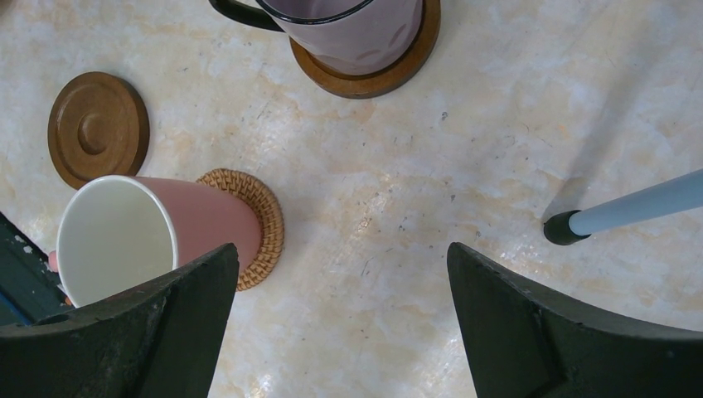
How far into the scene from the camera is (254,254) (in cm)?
27.6

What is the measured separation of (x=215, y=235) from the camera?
0.209 m

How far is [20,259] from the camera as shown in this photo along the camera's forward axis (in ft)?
1.177

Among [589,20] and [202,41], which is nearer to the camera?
[589,20]

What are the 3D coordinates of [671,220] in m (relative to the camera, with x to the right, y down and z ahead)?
(0.191, 0.011, 0.211)

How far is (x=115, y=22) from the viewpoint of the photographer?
12.79 inches

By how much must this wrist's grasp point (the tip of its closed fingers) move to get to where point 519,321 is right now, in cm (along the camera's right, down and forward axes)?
(4.6, 0.9, -6.0)

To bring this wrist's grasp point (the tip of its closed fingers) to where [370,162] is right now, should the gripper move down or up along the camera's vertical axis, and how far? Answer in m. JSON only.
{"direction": "up", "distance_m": 0.049}

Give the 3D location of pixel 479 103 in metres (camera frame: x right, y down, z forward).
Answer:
(0.086, -0.066, 0.240)

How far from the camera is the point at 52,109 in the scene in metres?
0.331

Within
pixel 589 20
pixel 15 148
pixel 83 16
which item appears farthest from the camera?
pixel 15 148

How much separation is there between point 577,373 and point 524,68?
21.6cm

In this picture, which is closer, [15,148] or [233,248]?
[233,248]

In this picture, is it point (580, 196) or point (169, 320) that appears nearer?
point (169, 320)

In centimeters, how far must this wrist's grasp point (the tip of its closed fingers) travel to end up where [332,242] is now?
12.2

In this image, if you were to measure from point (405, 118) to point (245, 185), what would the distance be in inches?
5.27

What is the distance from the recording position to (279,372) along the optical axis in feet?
0.929

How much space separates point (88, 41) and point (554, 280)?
1.451ft

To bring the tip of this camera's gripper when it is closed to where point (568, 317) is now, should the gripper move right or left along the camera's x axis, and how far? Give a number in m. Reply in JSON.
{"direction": "right", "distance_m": 0.050}

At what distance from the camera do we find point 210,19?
0.297m

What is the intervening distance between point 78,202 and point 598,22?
0.324m

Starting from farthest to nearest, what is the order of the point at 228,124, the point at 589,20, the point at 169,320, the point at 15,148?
the point at 15,148 > the point at 228,124 > the point at 589,20 > the point at 169,320

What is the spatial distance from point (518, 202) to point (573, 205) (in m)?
0.032

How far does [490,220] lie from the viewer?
0.239 metres

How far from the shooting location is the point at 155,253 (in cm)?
24.2

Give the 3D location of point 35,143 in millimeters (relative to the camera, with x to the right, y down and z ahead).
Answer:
(-317, -58, 354)

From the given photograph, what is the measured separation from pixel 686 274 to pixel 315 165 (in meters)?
0.245
